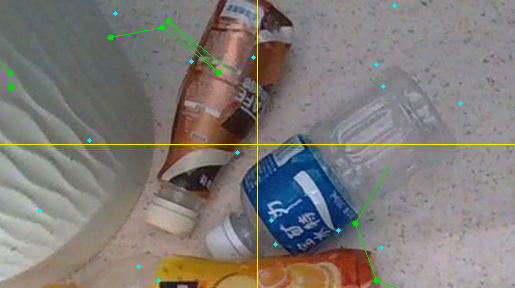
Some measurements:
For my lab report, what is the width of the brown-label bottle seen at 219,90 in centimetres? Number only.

4.9

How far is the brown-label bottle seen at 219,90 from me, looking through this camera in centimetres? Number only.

37.6

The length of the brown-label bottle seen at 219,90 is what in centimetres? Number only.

16.4

